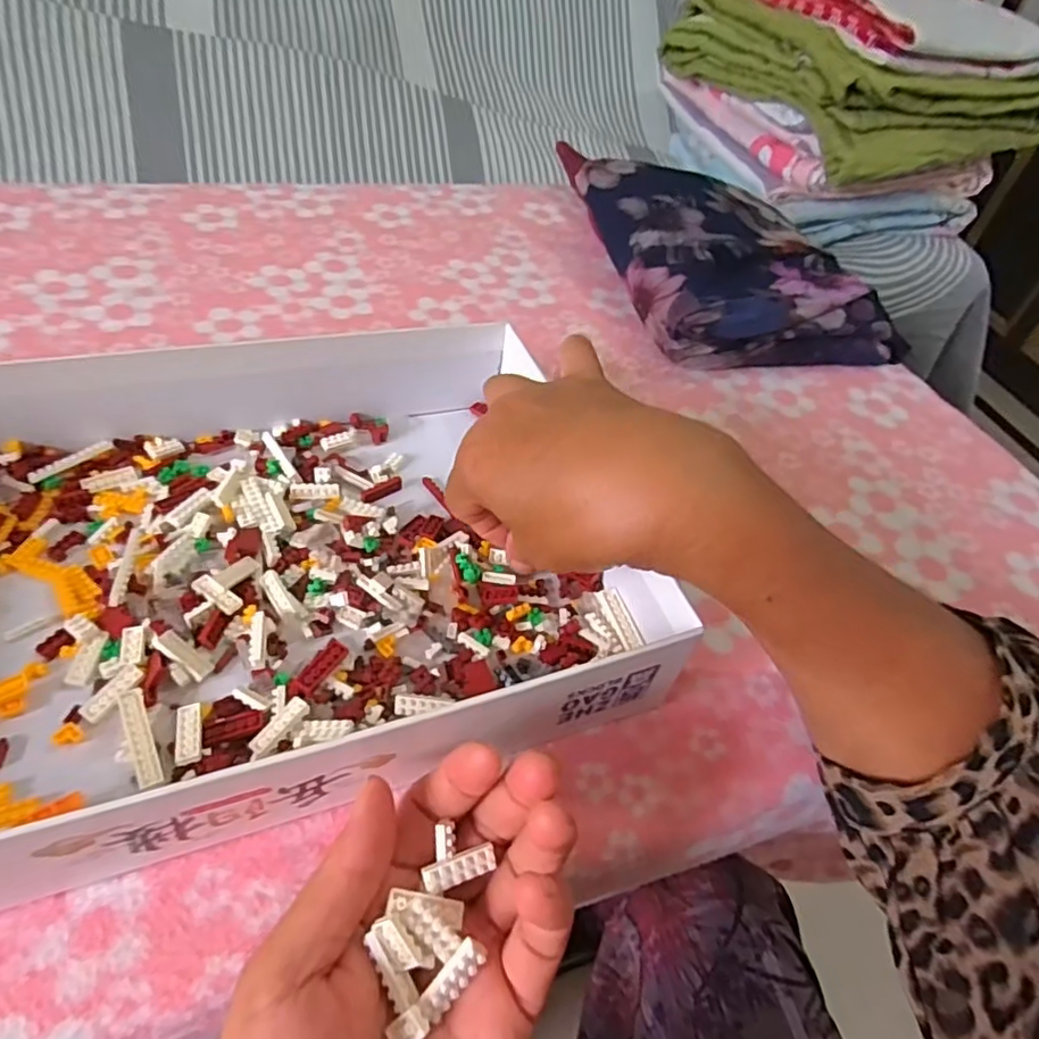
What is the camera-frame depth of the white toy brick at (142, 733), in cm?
25.1
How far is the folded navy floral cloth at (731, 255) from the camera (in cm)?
54.5
